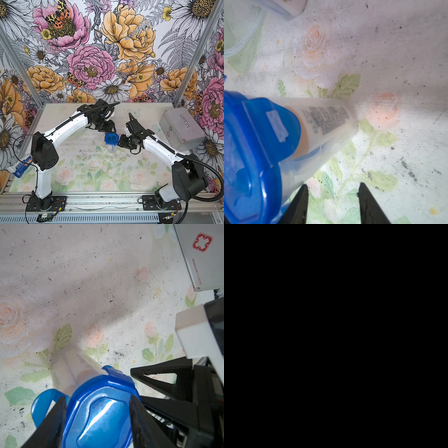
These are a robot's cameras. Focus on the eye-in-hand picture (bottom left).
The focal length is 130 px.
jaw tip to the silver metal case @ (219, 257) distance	40.5 cm.
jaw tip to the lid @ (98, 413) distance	1.7 cm.
